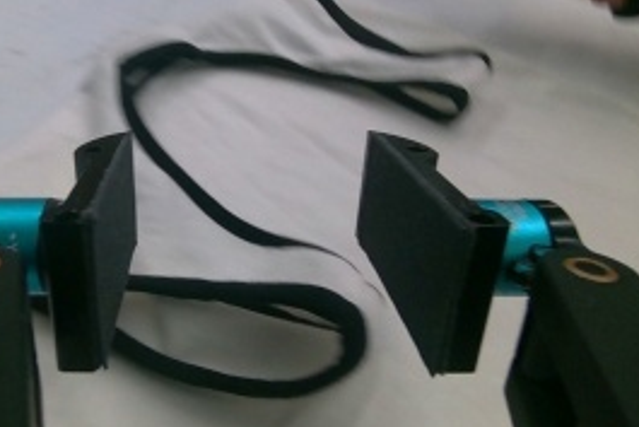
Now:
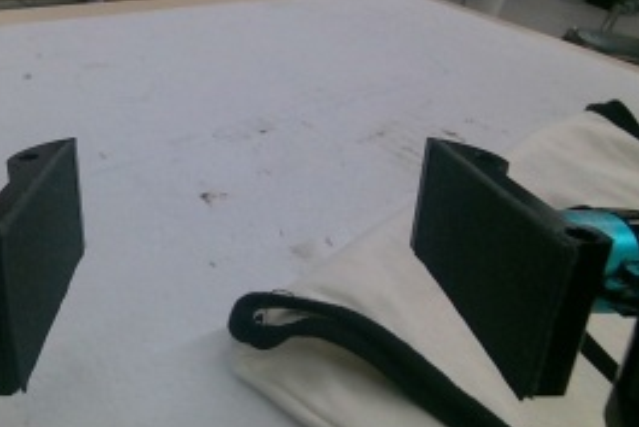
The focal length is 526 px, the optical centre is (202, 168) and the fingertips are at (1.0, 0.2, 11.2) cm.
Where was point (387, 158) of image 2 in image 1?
[103, 74]
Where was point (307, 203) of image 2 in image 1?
out of view
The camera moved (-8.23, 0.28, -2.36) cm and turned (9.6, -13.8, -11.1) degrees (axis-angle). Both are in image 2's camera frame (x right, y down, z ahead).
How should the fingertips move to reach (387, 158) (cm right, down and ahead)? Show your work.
In image 1: (103, 74)
Lens distortion: small
With the camera's turn undone = (103, 74) rotated by (-9.6, 13.8, 11.1) degrees = (242, 159)
Disparity in x = 242 − 387 = -145 px
Pixels from centre = 242 − 202 = 40 px
Depth = (focal length × move right − pixels from centre × move ahead) / disparity = (526 × (-8.23) − 40 × (-2.36)) / (-145) = (-4328.98 − (-94.4)) / (-145) = -4234.58 / (-145) = 29.2 cm
Right of the camera = (x − centre x) × depth / focal length = (387 − 202) × 29.2 / 526 = 10.3 cm
Down from the camera = (y − centre y) × depth / focal length = (158 − 168) × 29.2 / 526 = -0.6 cm
Offset = (right, down, depth) − fingertips = (10.3, -0.6, 29.2) − (1.0, 0.2, 11.2) = (9.3, -0.8, 18.0) cm
Between the fingers? no
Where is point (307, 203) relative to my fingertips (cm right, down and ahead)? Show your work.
In image 1: out of view, so can't triangulate
Depth ≈ 25.0 cm
Right of the camera = (x − centre x) × depth / focal length = (307 − 202) × 25.0 / 526 = 5.0 cm
Down from the camera = (y − centre y) × depth / focal length = (203 − 168) × 25.0 / 526 = 1.7 cm
Offset = (right, down, depth) − fingertips = (5.0, 1.7, 25.0) − (1.0, 0.2, 11.2) = (4.0, 1.5, 13.8) cm
Between the fingers? no
